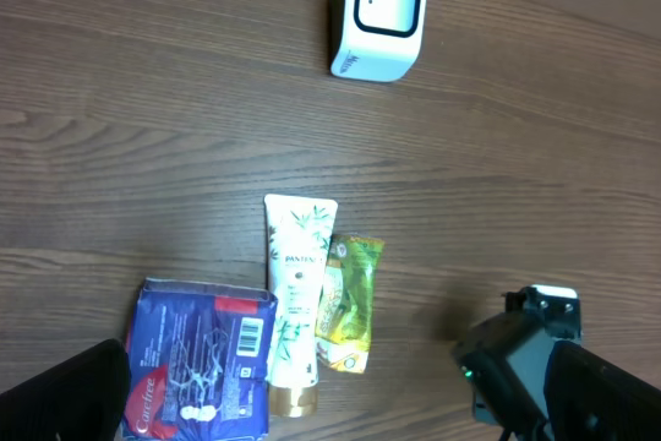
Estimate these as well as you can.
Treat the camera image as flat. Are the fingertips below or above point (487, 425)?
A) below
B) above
B
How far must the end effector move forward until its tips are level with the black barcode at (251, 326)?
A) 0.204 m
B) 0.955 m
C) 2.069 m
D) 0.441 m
A
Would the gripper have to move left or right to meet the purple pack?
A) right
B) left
B
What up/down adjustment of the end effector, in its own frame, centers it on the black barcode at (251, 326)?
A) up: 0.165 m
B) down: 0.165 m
B
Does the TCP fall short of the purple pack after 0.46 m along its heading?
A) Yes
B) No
B
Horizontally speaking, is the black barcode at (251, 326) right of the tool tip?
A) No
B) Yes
A
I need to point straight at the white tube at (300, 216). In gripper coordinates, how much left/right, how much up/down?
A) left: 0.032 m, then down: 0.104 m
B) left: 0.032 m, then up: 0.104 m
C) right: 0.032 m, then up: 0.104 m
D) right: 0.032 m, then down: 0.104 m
A
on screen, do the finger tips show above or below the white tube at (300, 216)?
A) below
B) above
A
